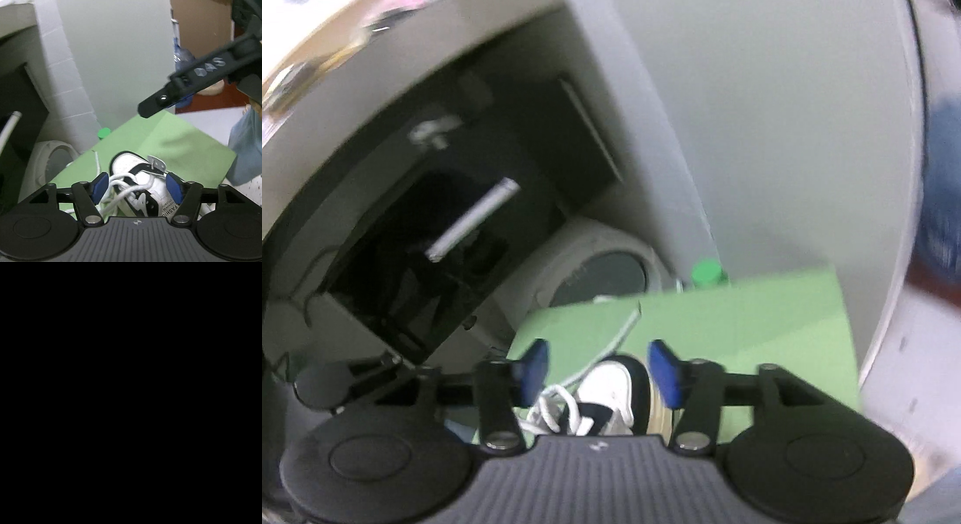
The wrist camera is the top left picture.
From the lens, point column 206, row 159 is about 320 mm away.
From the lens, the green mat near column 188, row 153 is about 342 mm away.
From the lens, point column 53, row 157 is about 452 mm away.
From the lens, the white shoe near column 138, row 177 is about 230 mm away.
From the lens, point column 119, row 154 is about 287 mm away.
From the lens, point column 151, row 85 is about 444 mm away.
